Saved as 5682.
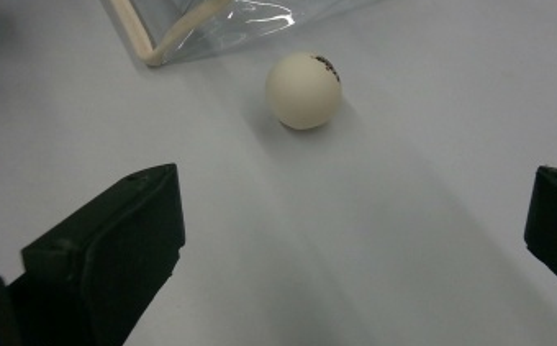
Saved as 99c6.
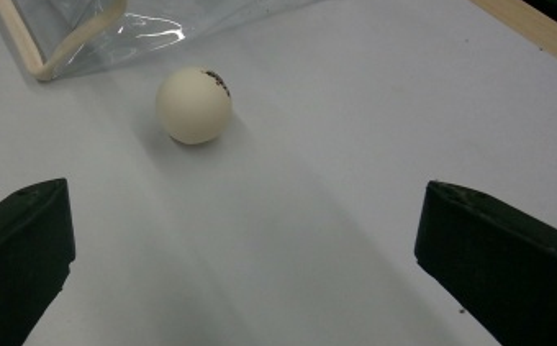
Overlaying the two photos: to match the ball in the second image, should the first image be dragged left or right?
left

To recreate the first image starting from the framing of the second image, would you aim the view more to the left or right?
left

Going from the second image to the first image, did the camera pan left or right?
left

